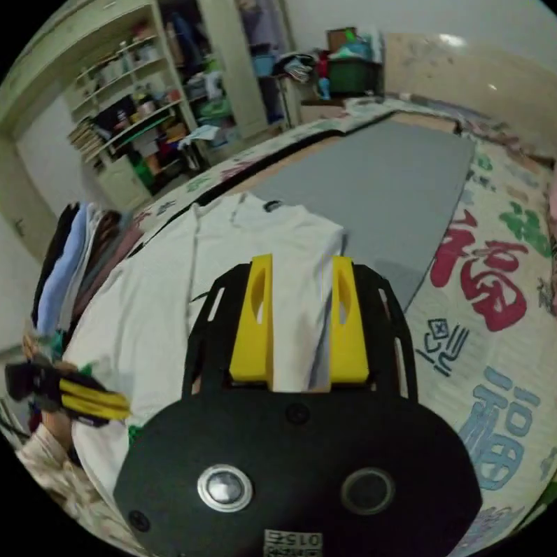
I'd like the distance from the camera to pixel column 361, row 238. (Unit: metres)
0.441 metres or so.
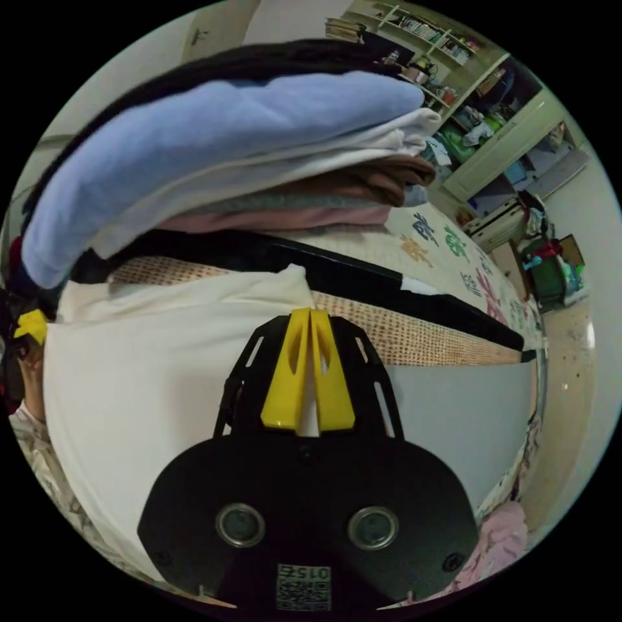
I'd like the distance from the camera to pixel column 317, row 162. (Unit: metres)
0.148 metres or so.
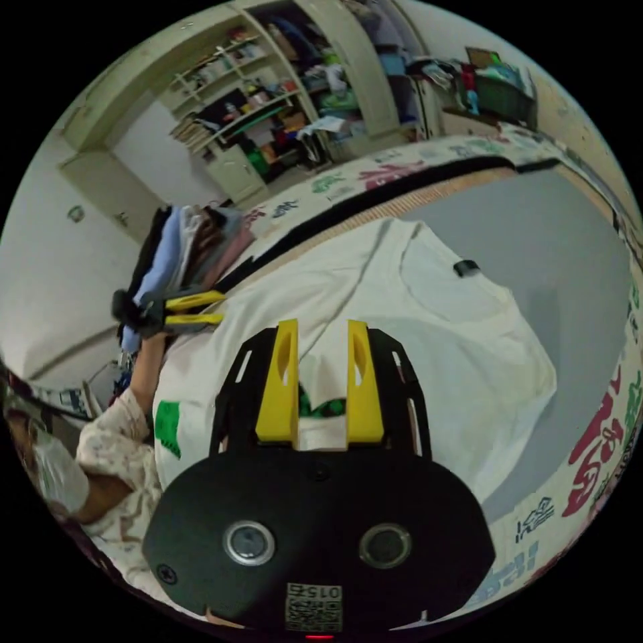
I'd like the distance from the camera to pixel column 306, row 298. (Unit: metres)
0.381 metres or so.
